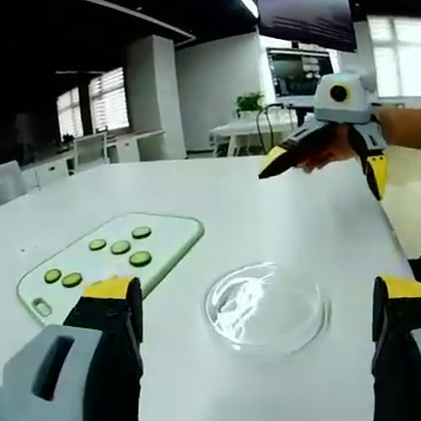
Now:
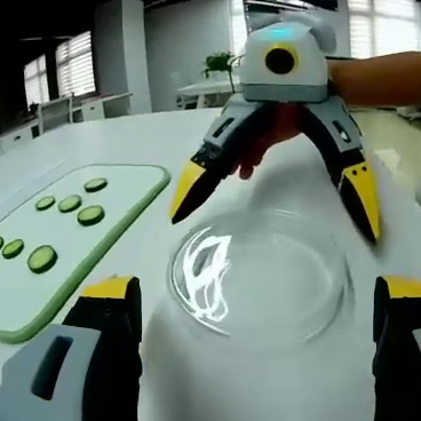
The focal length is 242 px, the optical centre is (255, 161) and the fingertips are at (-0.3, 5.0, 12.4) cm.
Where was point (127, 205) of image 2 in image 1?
[170, 252]
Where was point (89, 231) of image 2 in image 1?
[140, 272]
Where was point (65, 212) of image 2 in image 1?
[117, 254]
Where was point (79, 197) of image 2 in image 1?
[128, 242]
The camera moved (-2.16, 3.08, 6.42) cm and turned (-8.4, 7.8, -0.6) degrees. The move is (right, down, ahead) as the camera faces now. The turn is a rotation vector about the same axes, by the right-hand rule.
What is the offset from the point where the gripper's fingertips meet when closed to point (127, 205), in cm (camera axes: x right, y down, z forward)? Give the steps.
Match in image 1: (170, 252)
Lens distortion: too large to triangulate
Estimated depth: about 21.5 cm
Right of the camera: about -12.8 cm
Down from the camera: about 4.3 cm
From the fingertips = (right, down, depth) - fingertips = (-12.8, 4.3, 21.5) - (-0.3, 5.0, 12.4) = (-12.5, -0.7, 9.1) cm
Between the fingers? no
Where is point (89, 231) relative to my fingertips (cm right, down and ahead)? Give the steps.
Match in image 1: (140, 272)
Lens distortion: too large to triangulate
Estimated depth: about 17.3 cm
Right of the camera: about -14.9 cm
Down from the camera: about 6.2 cm
From the fingertips = (right, down, depth) - fingertips = (-14.9, 6.2, 17.3) - (-0.3, 5.0, 12.4) = (-14.6, 1.2, 4.9) cm
Between the fingers? no
